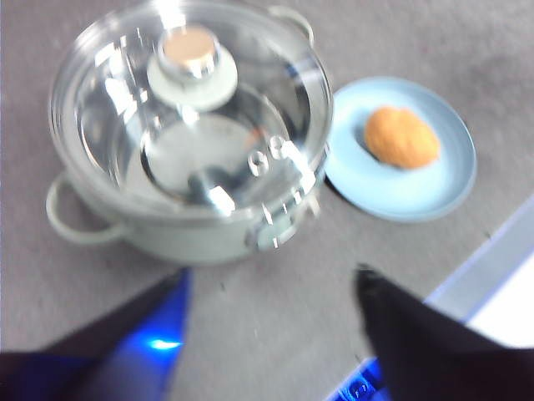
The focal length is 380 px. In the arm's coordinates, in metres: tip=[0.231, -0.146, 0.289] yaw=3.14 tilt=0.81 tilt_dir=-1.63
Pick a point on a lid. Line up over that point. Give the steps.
Lid: pixel (192, 108)
Going straight down, the gripper lands at: (257, 349)
Gap right in the image ≈ -0.055 m
Gap up in the image ≈ 0.162 m
Image right, in the arm's axes = (cos(yaw), sin(yaw)) = (cos(3.14), sin(3.14)) = (-1.000, 0.002)
Image up, in the arm's axes = (-sin(yaw), cos(yaw)) = (-0.002, -1.000)
Move = gap right × image right + gap up × image up = -0.055 × (-1.000, 0.002) + 0.162 × (-0.002, -1.000) = (0.055, -0.162) m
New position = tip + move = (0.231, -0.146) + (0.055, -0.162) = (0.286, -0.308) m
Distance to move = √(0.055² + (-0.162)²) = 0.171 m
Lined up already (within 0.02 m)? 0.171 ≥ 0.02, so no
